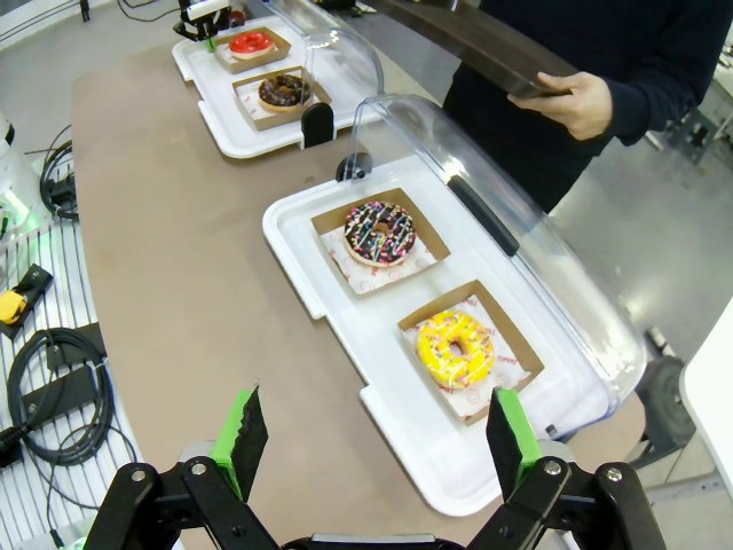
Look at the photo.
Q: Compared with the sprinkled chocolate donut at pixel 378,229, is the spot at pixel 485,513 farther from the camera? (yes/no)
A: no
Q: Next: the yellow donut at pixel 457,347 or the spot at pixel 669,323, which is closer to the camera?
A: yellow donut at pixel 457,347
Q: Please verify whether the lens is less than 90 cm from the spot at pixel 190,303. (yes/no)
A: yes
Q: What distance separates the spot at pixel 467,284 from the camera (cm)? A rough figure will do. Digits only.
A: 51
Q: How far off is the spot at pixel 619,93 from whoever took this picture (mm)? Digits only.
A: 396
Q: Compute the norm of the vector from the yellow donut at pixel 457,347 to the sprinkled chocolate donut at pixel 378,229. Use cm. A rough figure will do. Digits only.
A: 18
